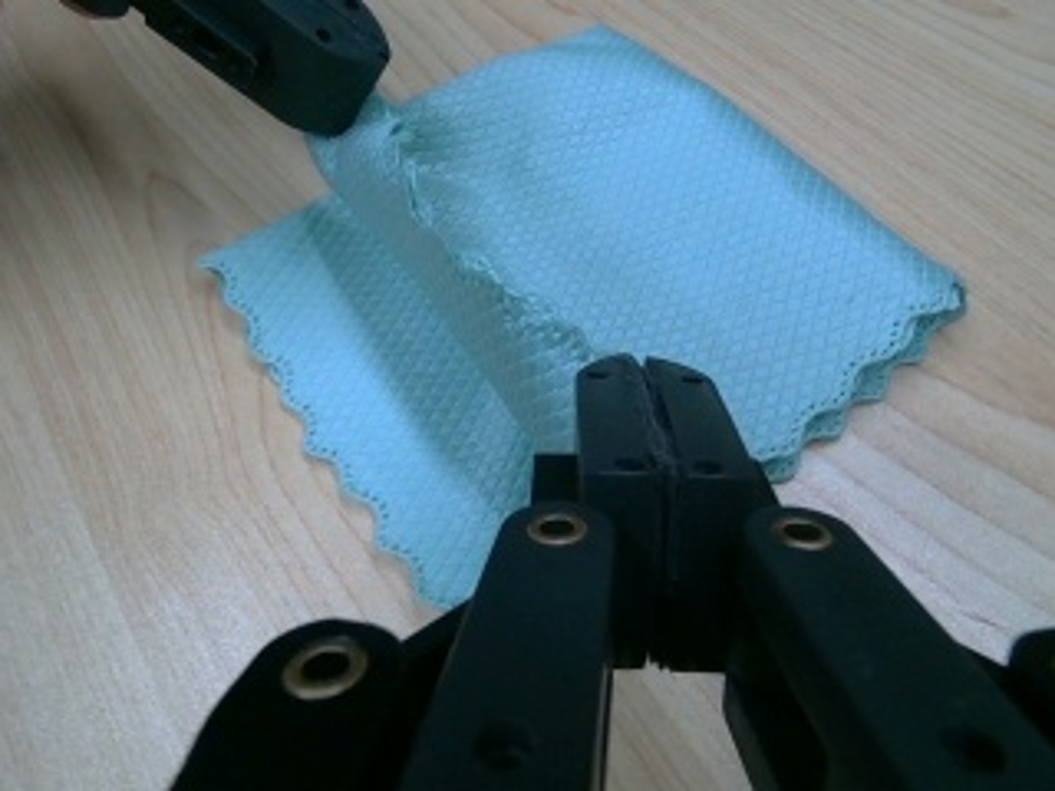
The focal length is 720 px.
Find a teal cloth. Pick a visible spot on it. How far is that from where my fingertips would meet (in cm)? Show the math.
Where the fingertips would meet: at (635, 450), depth ≈ 11.2 cm
Teal cloth: at (568, 219), depth ≈ 16.6 cm
Ahead = object depth - fingertip depth = 16.6 - 11.2 = 5.4 cm
Right of the fingertips ≈ -1.1 cm
Down from the fingertips ≈ -5.0 cm
Distance = √(ahead² + right² + down²) = √(5.4² + (-1.1)² + (-5.0)²) = 7.4 cm
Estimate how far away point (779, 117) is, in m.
0.19
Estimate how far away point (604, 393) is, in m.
0.10
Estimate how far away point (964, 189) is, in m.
0.17
